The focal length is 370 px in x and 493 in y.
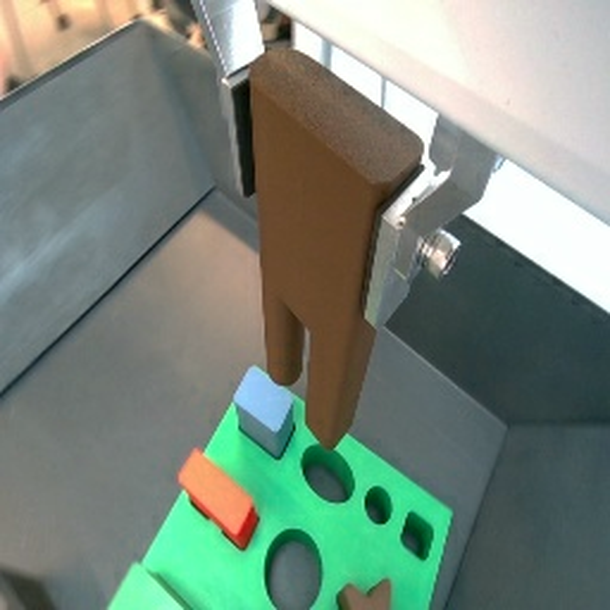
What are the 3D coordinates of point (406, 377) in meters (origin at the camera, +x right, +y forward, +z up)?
(0.137, 0.469, -0.069)

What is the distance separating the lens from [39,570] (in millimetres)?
369

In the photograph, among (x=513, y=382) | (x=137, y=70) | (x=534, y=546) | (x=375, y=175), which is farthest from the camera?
(x=137, y=70)

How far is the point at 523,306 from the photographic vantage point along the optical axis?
0.38 m

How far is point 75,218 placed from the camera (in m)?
0.49

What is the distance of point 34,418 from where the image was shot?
43.7 centimetres

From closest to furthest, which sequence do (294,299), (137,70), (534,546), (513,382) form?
(294,299) → (534,546) → (513,382) → (137,70)

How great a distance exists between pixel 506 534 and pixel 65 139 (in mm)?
624

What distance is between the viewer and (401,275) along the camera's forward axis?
0.374ft

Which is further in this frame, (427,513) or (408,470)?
(408,470)

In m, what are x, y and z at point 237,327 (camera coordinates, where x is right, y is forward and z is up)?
(-0.081, 0.495, -0.022)

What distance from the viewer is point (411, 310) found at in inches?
18.39

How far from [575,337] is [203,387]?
1.321 feet

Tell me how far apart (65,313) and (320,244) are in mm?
469

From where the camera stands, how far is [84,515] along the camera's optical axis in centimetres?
39.2

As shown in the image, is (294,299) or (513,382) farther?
(513,382)

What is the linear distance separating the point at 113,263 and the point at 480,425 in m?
0.51

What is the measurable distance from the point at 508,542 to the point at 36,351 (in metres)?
0.56

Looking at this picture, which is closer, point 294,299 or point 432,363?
point 294,299

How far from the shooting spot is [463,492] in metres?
0.41

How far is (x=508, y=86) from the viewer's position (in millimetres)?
64

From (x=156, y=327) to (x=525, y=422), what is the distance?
0.46 metres

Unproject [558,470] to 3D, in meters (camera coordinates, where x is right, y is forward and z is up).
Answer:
(0.260, 0.367, -0.124)
